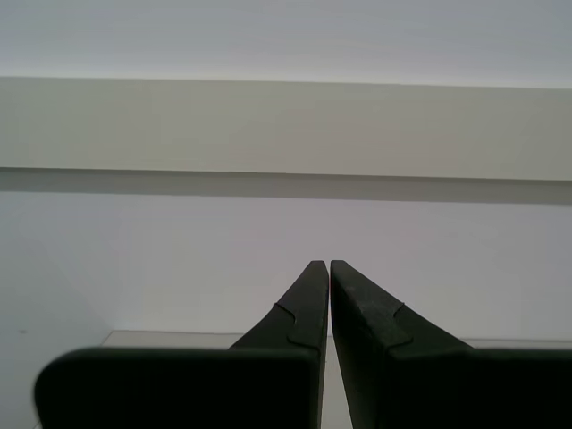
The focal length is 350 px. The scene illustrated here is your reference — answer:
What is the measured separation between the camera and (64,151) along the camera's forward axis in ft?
1.42

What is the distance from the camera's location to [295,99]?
0.41 m

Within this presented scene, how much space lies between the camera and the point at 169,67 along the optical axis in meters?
0.42

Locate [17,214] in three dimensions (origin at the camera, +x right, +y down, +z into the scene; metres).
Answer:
(-0.395, -0.005, 0.499)

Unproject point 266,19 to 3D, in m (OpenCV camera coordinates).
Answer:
(-0.030, -0.231, 0.407)

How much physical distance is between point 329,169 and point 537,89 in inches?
10.19

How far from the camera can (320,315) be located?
0.07m

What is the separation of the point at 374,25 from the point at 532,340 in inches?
22.31

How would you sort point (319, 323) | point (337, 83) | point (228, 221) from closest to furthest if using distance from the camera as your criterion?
point (319, 323)
point (337, 83)
point (228, 221)

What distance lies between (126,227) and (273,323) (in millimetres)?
505

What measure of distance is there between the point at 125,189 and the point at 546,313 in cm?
68.9

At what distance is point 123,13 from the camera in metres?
0.40

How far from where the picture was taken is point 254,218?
0.51m

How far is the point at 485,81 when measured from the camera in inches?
17.00

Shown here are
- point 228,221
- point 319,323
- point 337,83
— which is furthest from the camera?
point 228,221

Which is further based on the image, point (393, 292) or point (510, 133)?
point (393, 292)

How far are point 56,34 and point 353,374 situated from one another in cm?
50.8

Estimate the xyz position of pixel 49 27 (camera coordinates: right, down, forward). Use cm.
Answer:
(-28.4, -22.3, 40.8)

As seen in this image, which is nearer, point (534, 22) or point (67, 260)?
point (534, 22)

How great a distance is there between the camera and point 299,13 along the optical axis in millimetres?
406

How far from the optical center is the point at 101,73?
0.42 m

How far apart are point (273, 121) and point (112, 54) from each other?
0.685 ft

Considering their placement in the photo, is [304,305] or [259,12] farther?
[259,12]
